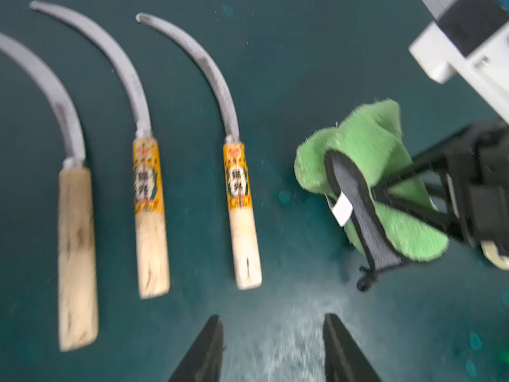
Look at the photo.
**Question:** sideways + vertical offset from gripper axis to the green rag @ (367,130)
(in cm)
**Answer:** Move 7.4 centimeters right and 3.4 centimeters up.

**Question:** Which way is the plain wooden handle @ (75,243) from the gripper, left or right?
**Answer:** Going by the photo, left.

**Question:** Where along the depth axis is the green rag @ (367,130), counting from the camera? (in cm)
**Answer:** I'd say 20.4 centimeters.

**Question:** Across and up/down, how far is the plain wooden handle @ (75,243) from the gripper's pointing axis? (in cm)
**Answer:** You'd move 15.2 centimeters left and 3.7 centimeters down.

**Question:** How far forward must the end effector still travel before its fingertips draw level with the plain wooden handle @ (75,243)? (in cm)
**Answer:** It's 9.6 centimeters.

